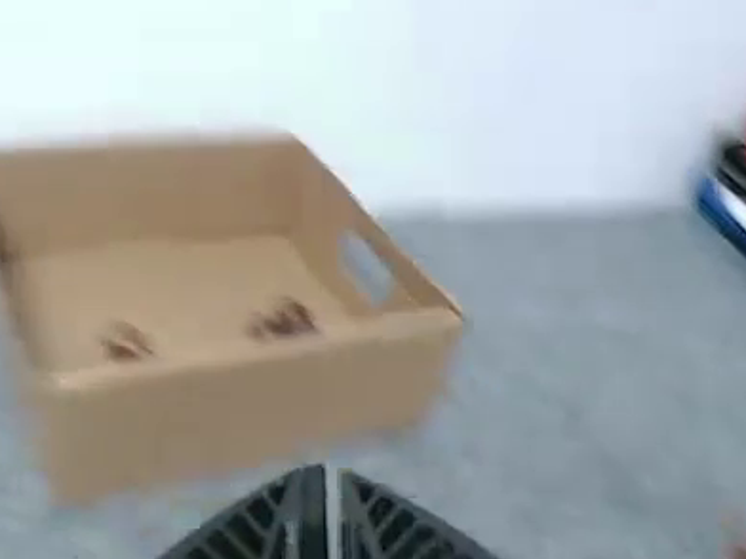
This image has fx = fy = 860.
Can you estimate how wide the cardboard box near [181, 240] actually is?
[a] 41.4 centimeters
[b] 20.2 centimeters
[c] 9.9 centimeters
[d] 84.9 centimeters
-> b
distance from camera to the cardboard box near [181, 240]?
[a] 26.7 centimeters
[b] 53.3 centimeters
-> b
